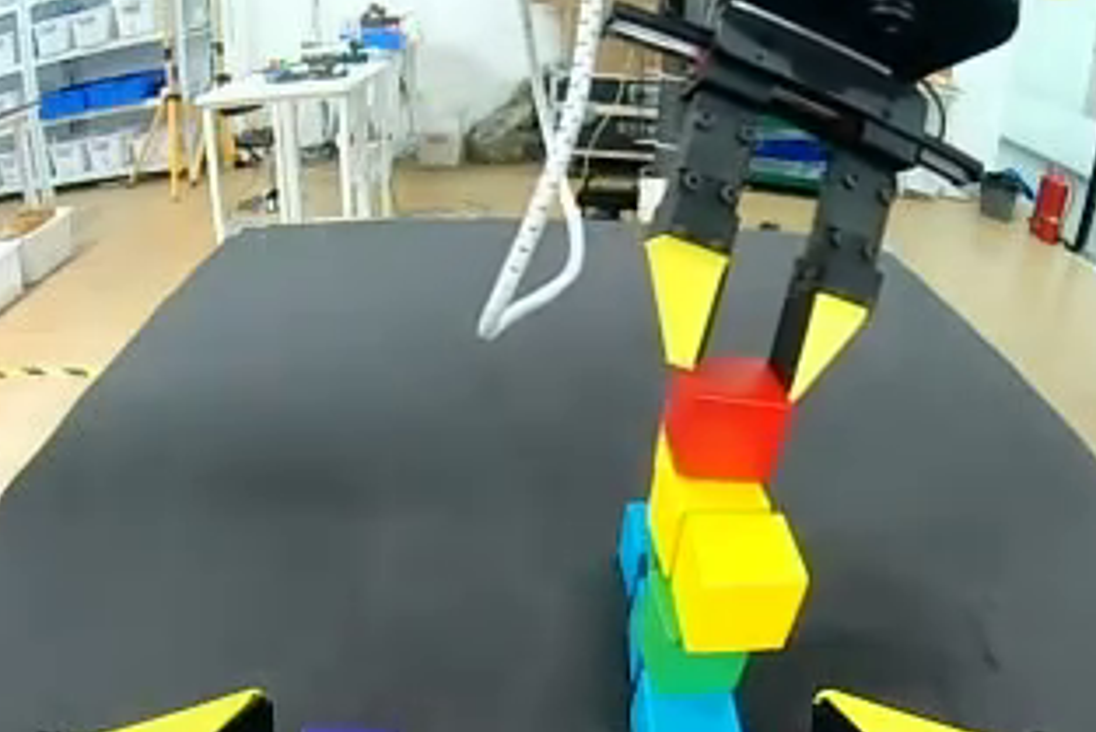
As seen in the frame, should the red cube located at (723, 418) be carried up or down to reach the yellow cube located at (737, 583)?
down

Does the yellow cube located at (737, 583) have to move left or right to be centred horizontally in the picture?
left

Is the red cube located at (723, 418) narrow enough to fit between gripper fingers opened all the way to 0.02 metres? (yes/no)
No

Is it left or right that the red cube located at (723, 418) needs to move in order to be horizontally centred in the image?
left

